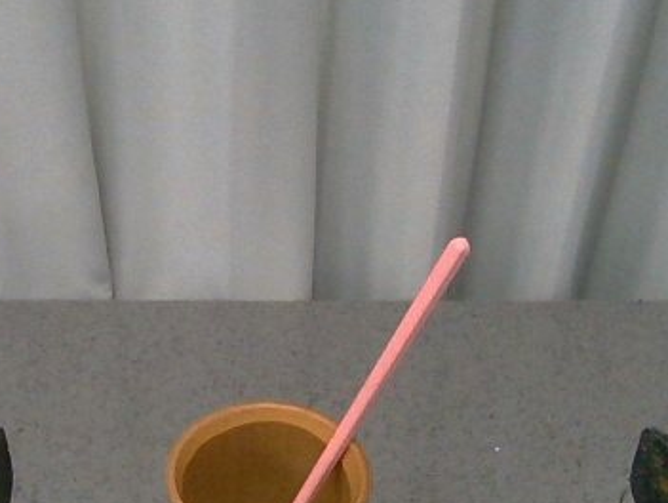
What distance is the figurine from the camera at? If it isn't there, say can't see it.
can't see it
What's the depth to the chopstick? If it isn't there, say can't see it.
30.5 centimetres.
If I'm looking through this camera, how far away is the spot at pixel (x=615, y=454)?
50.4 centimetres.
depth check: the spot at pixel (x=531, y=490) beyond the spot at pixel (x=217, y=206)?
No.
